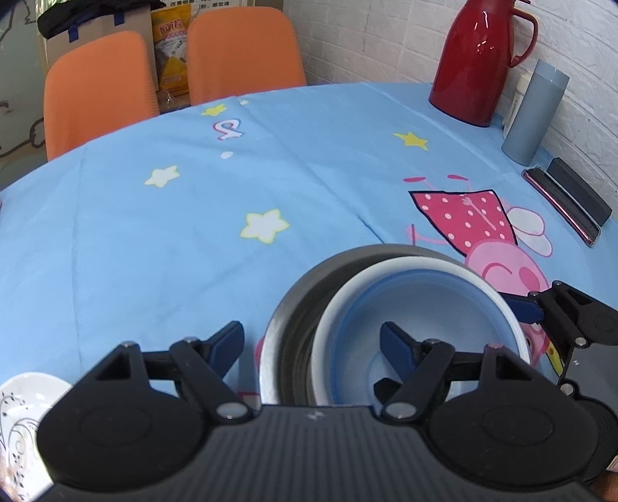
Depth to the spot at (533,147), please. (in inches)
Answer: 13.8 inches
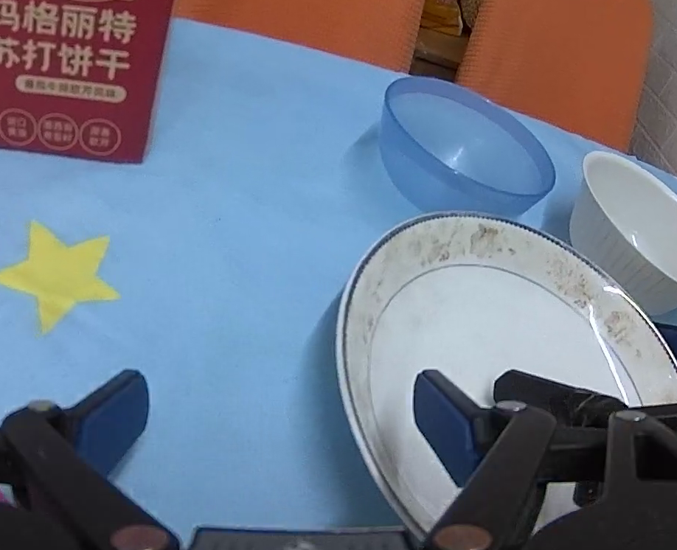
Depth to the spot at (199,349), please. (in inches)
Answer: 7.5 inches
